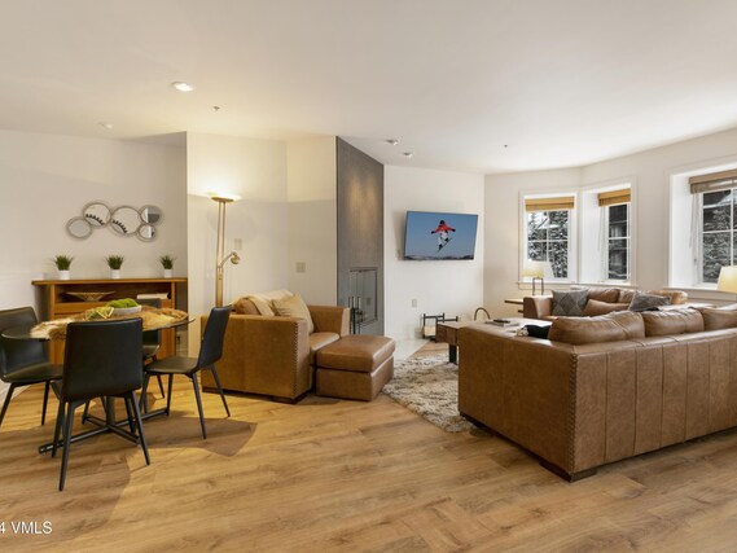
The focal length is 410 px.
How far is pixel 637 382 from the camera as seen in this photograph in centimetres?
223

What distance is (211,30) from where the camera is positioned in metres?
2.49

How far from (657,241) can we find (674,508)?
14.3 feet

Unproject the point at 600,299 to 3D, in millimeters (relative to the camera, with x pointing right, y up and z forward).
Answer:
(3107, -312, 5430)

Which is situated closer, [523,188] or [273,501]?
[273,501]

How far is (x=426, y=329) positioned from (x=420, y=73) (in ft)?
13.1

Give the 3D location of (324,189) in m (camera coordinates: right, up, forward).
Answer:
(-0.50, 1.00, 4.68)

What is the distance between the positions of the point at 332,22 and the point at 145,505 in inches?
110

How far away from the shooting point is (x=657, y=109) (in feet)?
12.6

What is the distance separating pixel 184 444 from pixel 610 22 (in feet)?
12.2

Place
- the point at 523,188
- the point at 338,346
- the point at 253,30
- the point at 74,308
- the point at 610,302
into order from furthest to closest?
the point at 523,188
the point at 610,302
the point at 74,308
the point at 338,346
the point at 253,30

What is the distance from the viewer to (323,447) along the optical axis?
2605 millimetres

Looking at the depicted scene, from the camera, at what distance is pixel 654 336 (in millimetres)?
2447

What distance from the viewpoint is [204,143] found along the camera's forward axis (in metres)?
4.49

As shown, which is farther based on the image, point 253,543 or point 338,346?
point 338,346

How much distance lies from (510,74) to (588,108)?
48.0 inches

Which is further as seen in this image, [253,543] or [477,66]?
[477,66]

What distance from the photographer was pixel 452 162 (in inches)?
233

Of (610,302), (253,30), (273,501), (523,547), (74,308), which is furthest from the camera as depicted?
(610,302)

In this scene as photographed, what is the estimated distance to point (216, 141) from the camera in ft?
14.9

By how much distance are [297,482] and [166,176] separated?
162 inches

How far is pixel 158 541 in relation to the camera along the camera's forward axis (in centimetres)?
173

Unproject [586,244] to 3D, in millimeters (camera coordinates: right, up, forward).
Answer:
(3335, 497, 6212)
